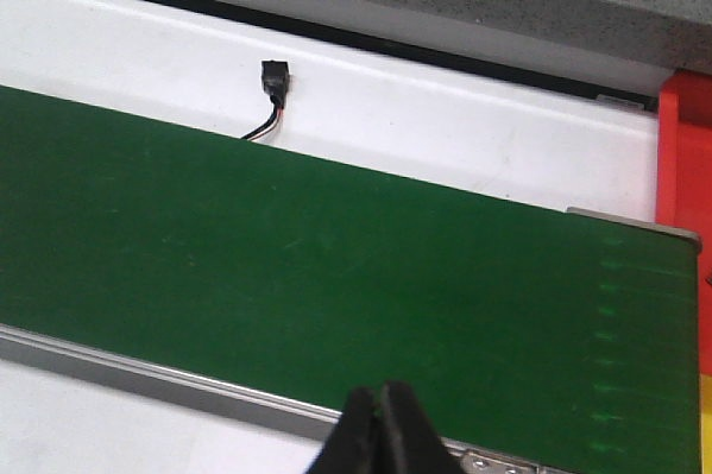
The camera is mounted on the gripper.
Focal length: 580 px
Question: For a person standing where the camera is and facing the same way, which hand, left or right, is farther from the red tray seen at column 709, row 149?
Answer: Left

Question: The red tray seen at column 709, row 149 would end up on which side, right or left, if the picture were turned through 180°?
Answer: Left

